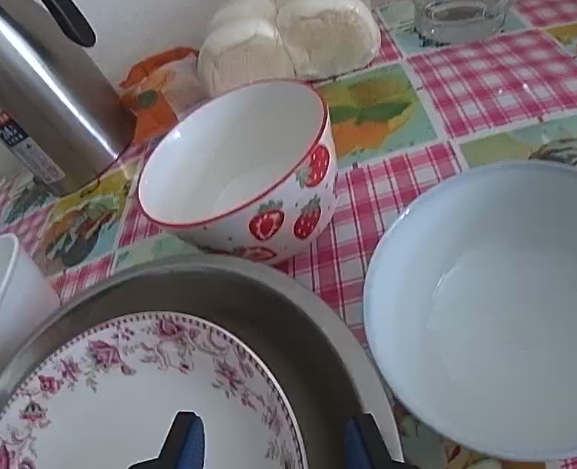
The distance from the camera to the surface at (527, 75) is 10.9 in.
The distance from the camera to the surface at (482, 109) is 10.6 in.
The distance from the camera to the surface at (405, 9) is 16.3 in.
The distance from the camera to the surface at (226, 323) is 6.8 in.
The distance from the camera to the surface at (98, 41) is 19.2 in.
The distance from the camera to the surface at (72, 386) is 7.7 in.
